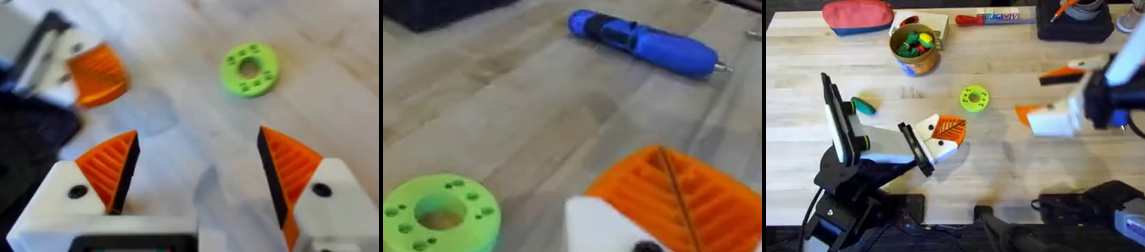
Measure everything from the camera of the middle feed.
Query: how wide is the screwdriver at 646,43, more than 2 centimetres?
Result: yep
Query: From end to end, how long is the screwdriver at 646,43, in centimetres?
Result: 20.8 centimetres
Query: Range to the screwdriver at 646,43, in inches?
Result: 24.7 inches
